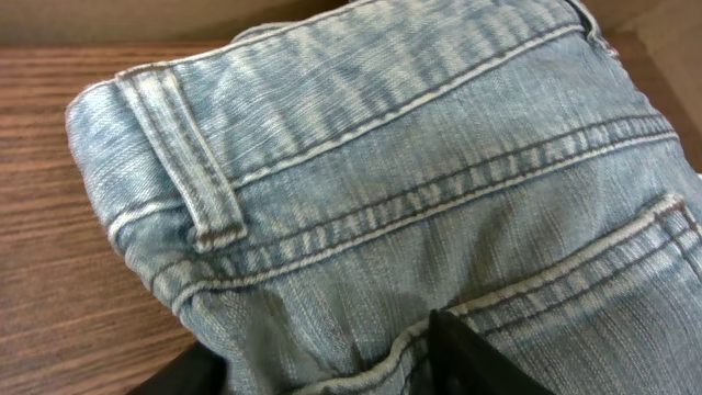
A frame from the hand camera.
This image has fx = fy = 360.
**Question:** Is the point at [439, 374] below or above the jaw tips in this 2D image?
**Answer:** Below

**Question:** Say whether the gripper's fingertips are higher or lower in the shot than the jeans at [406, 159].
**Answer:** Lower

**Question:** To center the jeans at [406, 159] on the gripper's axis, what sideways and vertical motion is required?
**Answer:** Right 0.6 in / up 1.6 in

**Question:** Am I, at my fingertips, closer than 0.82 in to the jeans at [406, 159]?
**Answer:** Nope

